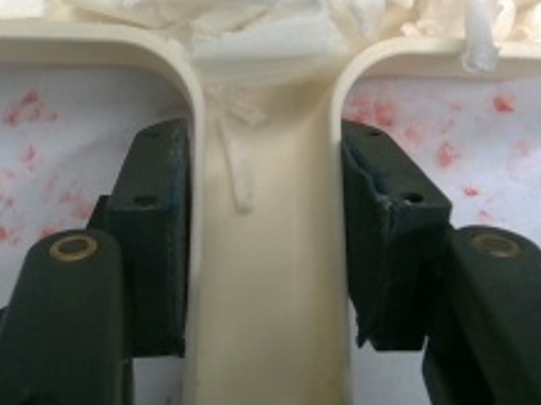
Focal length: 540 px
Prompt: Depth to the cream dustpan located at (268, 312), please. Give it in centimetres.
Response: 9.4 centimetres

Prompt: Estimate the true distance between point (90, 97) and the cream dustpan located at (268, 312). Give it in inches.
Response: 2.2 inches

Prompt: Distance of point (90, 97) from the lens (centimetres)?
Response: 10.8 centimetres

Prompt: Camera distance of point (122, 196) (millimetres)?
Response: 70 millimetres

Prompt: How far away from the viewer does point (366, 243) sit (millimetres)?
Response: 79 millimetres

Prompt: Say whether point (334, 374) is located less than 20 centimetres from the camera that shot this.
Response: yes

